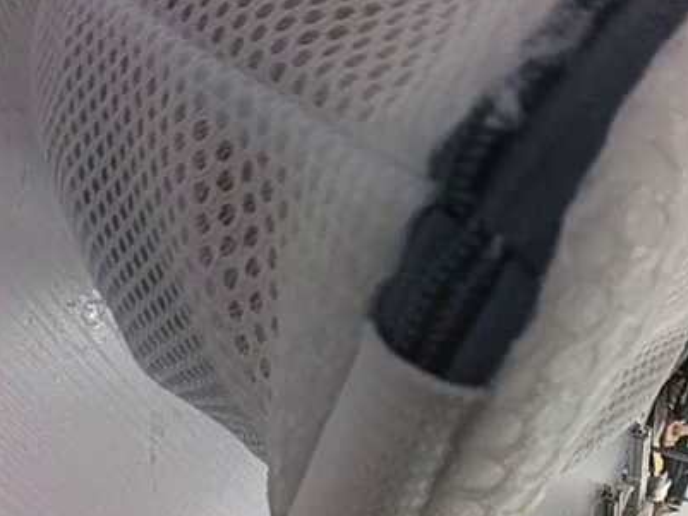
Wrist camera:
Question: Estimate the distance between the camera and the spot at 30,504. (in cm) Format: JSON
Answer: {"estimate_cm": 18.8}

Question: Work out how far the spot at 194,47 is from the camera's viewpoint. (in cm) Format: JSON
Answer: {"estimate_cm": 7.5}

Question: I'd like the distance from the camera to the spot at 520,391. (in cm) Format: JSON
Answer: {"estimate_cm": 4.8}

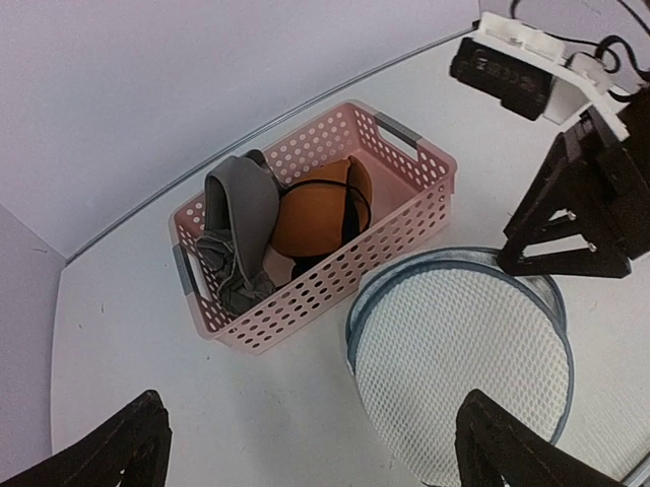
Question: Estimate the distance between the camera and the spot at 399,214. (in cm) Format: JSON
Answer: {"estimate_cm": 30.4}

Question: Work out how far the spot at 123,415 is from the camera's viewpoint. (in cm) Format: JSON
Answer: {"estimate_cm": 7.3}

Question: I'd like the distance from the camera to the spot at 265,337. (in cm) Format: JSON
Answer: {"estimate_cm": 33.6}

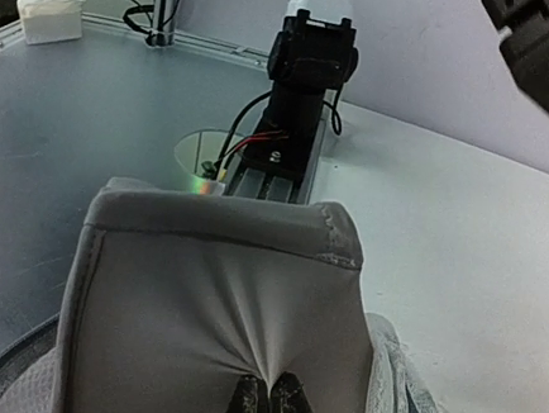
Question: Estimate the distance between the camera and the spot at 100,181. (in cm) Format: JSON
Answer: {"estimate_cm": 39.8}

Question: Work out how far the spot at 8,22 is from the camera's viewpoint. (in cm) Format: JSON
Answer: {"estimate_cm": 81.4}

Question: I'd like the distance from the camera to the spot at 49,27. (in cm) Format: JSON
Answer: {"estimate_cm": 59.2}

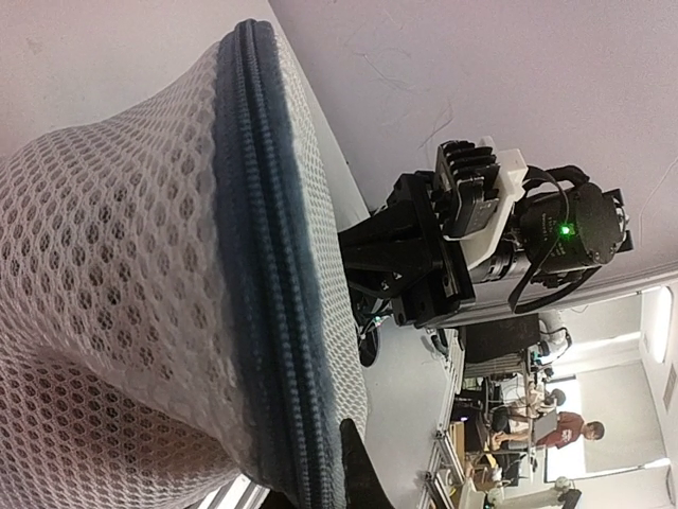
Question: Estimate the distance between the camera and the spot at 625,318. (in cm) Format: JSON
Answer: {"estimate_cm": 314.3}

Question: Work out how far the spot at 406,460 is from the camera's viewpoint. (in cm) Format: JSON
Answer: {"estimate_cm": 62.9}

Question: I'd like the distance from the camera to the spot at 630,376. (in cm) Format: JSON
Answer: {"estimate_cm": 316.7}

